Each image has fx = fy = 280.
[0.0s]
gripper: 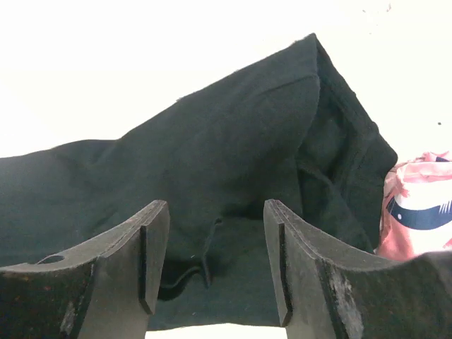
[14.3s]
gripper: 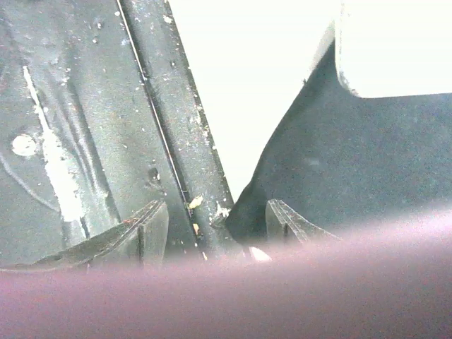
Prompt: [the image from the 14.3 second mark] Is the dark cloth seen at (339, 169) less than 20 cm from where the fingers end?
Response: yep

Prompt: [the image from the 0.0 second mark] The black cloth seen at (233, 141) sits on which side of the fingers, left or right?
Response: right

